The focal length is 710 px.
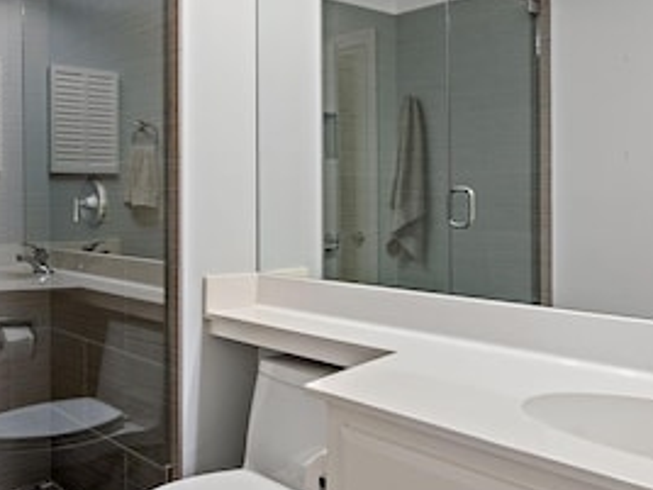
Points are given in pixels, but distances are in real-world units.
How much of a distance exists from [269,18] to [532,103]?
90 centimetres

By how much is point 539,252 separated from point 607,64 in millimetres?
394

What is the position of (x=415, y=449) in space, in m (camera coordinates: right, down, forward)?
(0.13, 0.30, 1.08)

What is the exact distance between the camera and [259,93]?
82.9 inches

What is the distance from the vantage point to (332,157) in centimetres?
205

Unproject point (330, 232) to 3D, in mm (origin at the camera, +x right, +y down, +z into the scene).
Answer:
(2, -35, 2043)

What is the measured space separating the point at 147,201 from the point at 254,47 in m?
0.56

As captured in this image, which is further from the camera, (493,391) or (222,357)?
(222,357)

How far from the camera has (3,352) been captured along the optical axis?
87.0 inches

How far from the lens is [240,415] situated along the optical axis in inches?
83.0

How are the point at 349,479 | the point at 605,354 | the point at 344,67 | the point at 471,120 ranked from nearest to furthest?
the point at 349,479
the point at 605,354
the point at 471,120
the point at 344,67

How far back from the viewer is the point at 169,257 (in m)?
1.99

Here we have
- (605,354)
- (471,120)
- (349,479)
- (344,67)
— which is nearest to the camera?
(349,479)

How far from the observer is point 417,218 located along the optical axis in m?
1.81

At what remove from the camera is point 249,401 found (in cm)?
213

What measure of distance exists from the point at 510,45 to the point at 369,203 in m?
0.56

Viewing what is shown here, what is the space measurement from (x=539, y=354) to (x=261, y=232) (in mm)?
912

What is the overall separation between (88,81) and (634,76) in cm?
153

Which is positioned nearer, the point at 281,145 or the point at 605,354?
the point at 605,354

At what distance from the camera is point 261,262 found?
2.11 m

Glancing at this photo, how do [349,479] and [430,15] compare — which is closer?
[349,479]

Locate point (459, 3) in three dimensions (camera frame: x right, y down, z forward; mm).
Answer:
(300, -559, 1680)

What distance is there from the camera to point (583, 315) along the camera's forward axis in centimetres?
146
